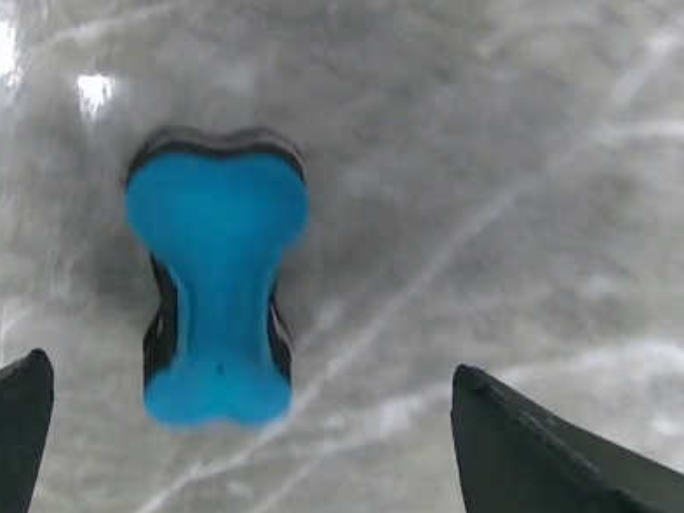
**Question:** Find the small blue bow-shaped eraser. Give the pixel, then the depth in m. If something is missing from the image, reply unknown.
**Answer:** x=218, y=293, 0.148 m

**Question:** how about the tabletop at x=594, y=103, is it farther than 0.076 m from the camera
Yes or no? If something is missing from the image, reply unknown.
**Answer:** yes

